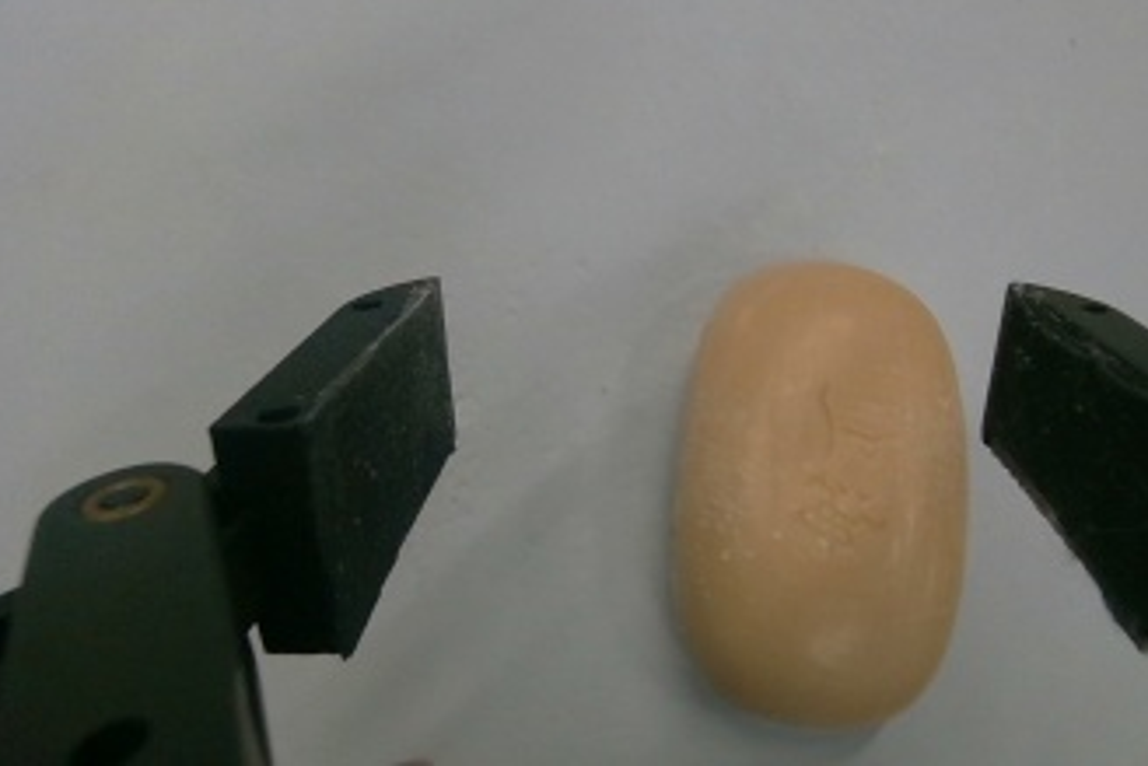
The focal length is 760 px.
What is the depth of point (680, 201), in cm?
18.3
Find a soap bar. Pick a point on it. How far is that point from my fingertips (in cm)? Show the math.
Where the fingertips would meet: at (705, 313), depth ≈ 10.8 cm
Soap bar: at (820, 487), depth ≈ 14.2 cm
Ahead = object depth − fingertip depth = 14.2 − 10.8 = 3.4 cm
Right of the fingertips ≈ 2.3 cm
Down from the fingertips ≈ 3.1 cm
Total distance = √(ahead² + right² + down²) = √(3.4² + 2.3² + 3.1²) = 5.1 cm
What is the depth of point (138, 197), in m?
0.169
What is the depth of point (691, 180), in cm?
18.4
